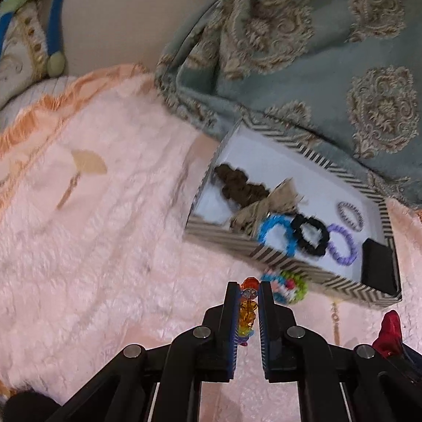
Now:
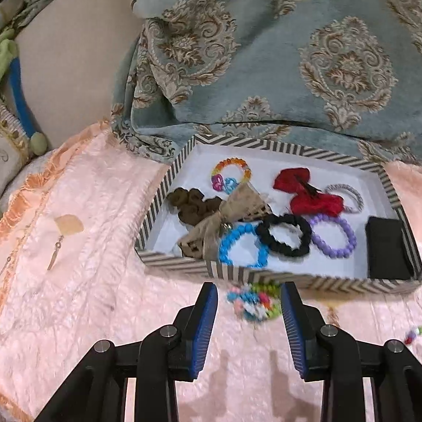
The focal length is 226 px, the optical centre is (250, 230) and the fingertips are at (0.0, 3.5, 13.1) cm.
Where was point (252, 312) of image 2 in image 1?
[285, 295]
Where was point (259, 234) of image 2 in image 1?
[293, 228]
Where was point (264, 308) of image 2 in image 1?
[294, 293]
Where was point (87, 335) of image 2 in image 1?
[117, 296]
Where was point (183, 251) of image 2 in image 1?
[233, 227]
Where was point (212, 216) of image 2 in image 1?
[261, 202]
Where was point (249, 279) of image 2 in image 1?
[284, 266]
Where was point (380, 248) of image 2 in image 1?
[372, 265]
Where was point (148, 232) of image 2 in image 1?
[198, 200]
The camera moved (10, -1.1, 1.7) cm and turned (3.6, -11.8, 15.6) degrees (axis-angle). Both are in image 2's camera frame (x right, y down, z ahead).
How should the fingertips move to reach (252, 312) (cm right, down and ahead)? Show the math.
Match in image 1: (285, 295)
Lens distortion: small
Corrected for the turn = (285, 295) rotated by (-3.6, 11.8, -15.6) degrees = (356, 296)
Shift in x = 356 − 252 = 104 px
Pixels from centre = 356 − 250 = 106 px
Depth = (focal length × move right − pixels from centre × move ahead) ÷ shift = (226 × 10 − 106 × 1.7) ÷ 104 = (2260 − 180.2) ÷ 104 = 2079.8 ÷ 104 = 20.0 cm
Right of the camera ≈ 0.2 cm
Down from the camera ≈ 7.7 cm
Offset = (right, down, depth) − fingertips = (0.2, 7.7, 20.0) − (0.0, 3.5, 13.1) = (0.2, 4.2, 6.9) cm
Would closing now pinch that exact spot? no
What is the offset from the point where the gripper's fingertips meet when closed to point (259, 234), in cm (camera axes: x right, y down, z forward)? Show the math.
Match in image 1: (293, 228)
Lens distortion: small
Corrected for the turn = (293, 228) rotated by (-3.6, 11.8, -15.6) degrees = (343, 224)
Shift in x = 343 − 259 = 84 px
Pixels from centre = 343 − 250 = 93 px
Depth = (focal length × move right − pixels from centre × move ahead) ÷ shift = (226 × 10 − 93 × 1.7) ÷ 84 = (2260 − 158.1) ÷ 84 = 2101.9 ÷ 84 = 25.0 cm
Right of the camera = (x − centre x) × depth ÷ focal length = (259 − 250) × 25.0 ÷ 226 = 1.0 cm
Down from the camera = (y − centre y) × depth ÷ focal length = (234 − 230) × 25.0 ÷ 226 = 0.4 cm
Offset = (right, down, depth) − fingertips = (1.0, 0.4, 25.0) − (0.0, 3.5, 13.1) = (1.0, -3.1, 11.9) cm
Would closing now pinch that exact spot? no
